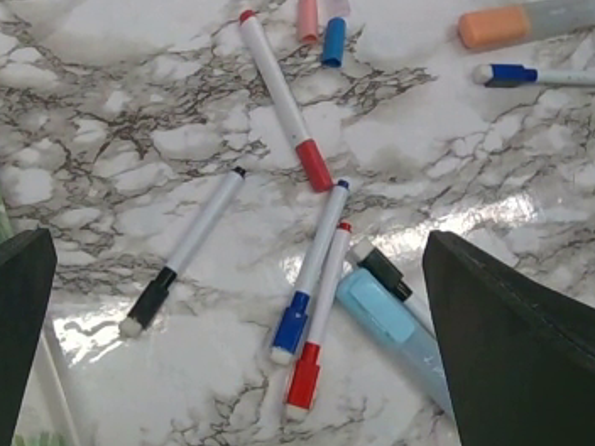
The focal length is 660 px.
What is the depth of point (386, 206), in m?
0.40
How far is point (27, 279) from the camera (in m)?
0.14
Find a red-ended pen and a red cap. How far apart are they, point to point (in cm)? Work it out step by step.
Red-ended pen: pixel (305, 379), depth: about 34.9 cm
Red cap: pixel (308, 154), depth: about 39.2 cm
Difference across the image: about 11.9 cm
Depth difference = 39.2 - 34.9 = 4.3 cm
Total distance = sqrt(difference across the image^2 + depth difference^2) = sqrt(11.9^2 + 4.3^2) = 12.7 cm
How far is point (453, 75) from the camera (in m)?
0.43
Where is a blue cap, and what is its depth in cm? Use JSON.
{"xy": [335, 29], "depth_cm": 41.9}
